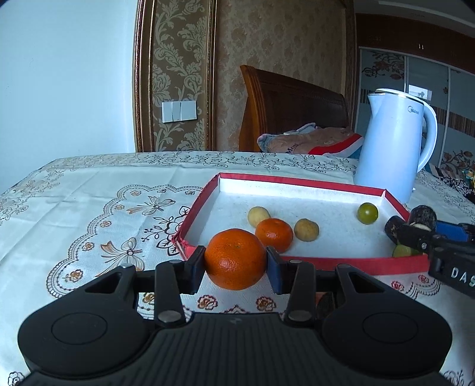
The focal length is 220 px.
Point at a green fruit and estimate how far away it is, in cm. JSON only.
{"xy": [368, 213], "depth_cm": 29.3}
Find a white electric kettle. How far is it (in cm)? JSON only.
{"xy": [391, 158], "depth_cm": 37.0}
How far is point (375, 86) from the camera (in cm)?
275.4
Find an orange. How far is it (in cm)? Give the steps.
Pixel: (234, 255)
Opposite edges: (232, 228), (239, 290)
Size in pixels = √((239 − 232)² + (290 − 228)²) = 62 px
Real size ≈ 4.0 cm
Depth = focal length × real size ÷ size in pixels = 220 × 4.0 ÷ 62 = 14.2 cm
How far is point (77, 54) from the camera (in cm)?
56.4
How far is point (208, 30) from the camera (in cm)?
85.1
